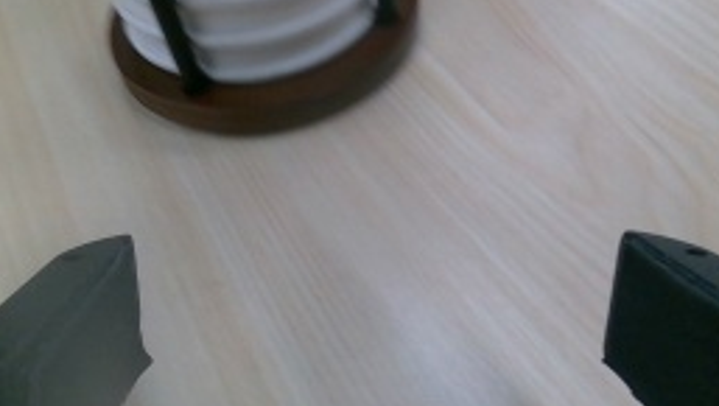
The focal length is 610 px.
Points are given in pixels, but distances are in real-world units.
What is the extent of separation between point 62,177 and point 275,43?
7.9cm

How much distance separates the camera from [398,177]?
174 millimetres

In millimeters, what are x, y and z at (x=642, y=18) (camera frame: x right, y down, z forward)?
(91, -60, 205)

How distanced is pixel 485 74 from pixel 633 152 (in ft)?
0.16

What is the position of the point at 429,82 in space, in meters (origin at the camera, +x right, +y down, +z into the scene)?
(0.022, -0.038, 0.195)

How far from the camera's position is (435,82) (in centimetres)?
19.5

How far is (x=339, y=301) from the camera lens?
0.15 metres

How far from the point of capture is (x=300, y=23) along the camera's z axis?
0.17 m

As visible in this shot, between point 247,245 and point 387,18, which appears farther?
point 387,18

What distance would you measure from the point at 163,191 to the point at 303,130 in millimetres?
46

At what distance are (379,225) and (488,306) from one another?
0.04 metres

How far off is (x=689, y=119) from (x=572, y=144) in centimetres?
3.4

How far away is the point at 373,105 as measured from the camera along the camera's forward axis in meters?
0.19

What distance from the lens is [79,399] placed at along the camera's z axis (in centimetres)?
6.9

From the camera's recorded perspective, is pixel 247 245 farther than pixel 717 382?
Yes

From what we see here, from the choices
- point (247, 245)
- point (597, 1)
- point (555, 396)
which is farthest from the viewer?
point (597, 1)

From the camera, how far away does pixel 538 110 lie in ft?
0.61

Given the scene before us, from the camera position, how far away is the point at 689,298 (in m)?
0.08

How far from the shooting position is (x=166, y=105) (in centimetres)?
18.5

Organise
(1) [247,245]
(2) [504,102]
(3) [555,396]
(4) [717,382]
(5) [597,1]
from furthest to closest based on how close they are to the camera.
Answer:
1. (5) [597,1]
2. (2) [504,102]
3. (1) [247,245]
4. (3) [555,396]
5. (4) [717,382]

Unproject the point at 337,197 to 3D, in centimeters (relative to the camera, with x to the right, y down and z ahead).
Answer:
(-0.7, -0.1, 17.2)

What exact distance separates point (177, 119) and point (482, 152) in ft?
0.31
